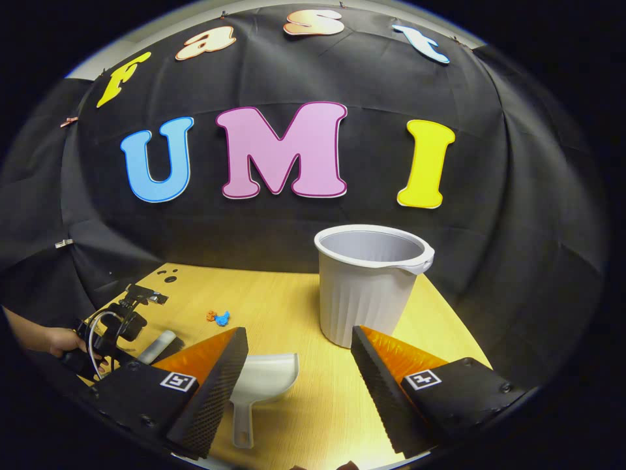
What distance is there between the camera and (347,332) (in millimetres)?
347

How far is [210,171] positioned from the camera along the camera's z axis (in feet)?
1.707

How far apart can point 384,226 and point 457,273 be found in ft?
1.304

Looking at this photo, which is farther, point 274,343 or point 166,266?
point 166,266

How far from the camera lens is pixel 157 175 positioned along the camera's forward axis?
50.3cm

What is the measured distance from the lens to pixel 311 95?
1.373 feet

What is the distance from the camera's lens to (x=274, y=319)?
476 millimetres

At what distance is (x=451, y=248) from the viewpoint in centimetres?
59.3

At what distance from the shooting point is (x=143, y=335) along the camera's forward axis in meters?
0.334

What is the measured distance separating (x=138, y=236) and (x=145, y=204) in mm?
173

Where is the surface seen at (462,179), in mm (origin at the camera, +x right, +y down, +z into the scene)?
(453, -191, 487)

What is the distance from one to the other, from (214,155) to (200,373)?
1.918 ft

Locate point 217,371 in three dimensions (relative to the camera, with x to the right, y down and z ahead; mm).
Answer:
(-48, 80, 77)

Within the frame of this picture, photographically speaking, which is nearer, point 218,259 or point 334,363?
point 334,363

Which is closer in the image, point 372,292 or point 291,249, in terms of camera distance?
point 372,292

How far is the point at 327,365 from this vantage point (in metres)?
0.328

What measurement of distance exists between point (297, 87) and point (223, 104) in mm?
206
